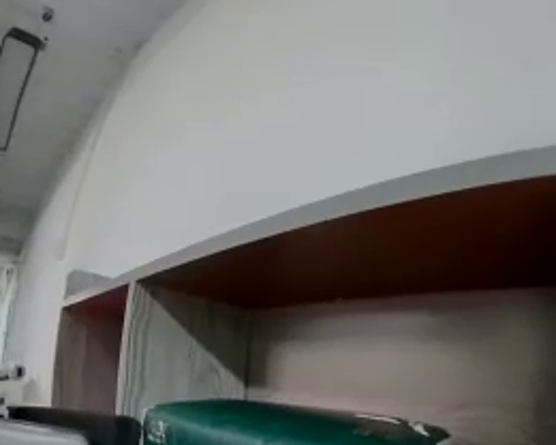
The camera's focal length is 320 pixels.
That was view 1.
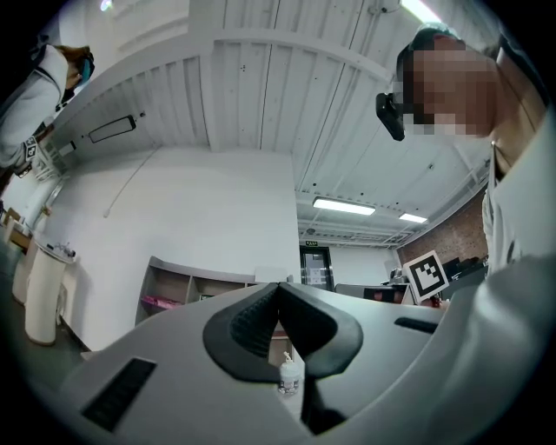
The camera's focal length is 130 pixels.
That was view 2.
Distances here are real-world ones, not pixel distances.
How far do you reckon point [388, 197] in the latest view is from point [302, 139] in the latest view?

About 225.1 cm.

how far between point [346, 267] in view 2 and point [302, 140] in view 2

About 360.4 cm.

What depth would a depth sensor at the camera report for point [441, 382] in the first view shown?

About 18.5 cm.

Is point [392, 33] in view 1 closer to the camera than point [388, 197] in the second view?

Yes.

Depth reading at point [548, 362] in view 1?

About 14.5 cm.

